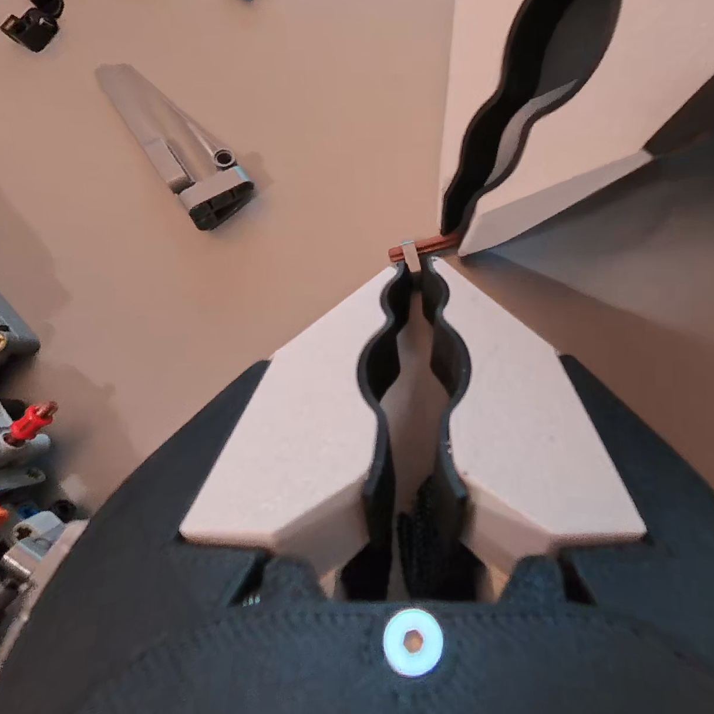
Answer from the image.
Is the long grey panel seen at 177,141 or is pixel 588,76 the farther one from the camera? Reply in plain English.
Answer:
The more distant is the long grey panel seen at 177,141.
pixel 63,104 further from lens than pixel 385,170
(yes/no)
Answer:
Yes
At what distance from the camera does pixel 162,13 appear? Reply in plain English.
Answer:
I'd say 0.187 m.
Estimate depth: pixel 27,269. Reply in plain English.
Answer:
Estimated at 0.189 m.
